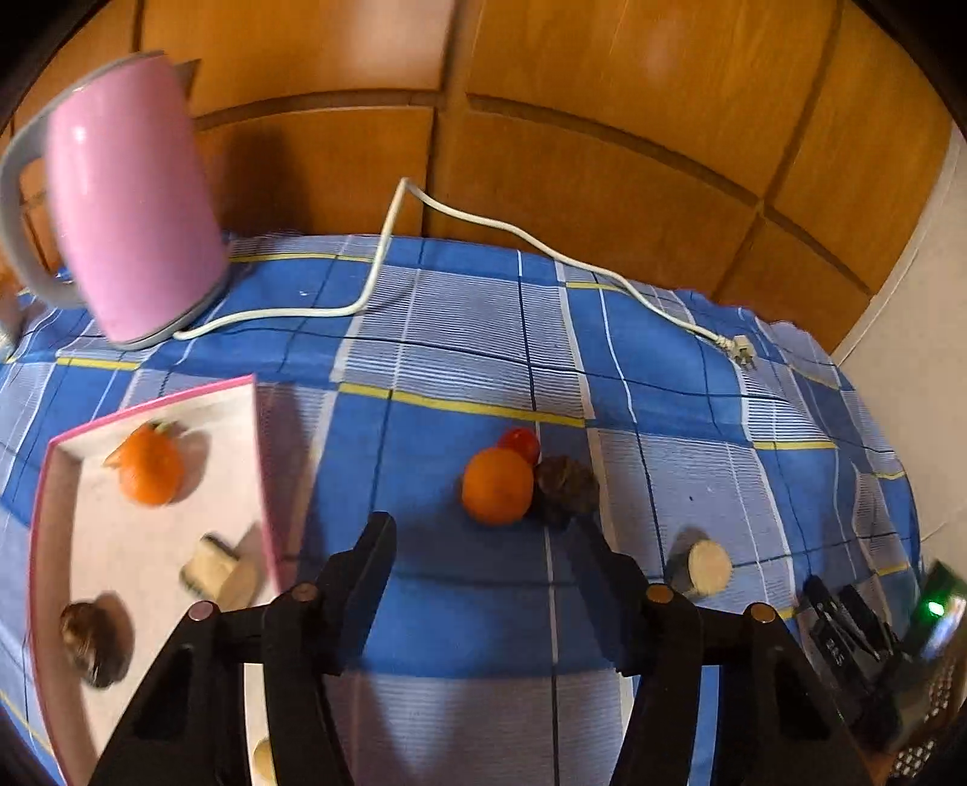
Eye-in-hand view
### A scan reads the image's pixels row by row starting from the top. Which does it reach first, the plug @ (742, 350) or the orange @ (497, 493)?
the plug

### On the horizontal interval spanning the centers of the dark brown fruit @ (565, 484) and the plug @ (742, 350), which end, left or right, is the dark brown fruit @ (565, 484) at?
left

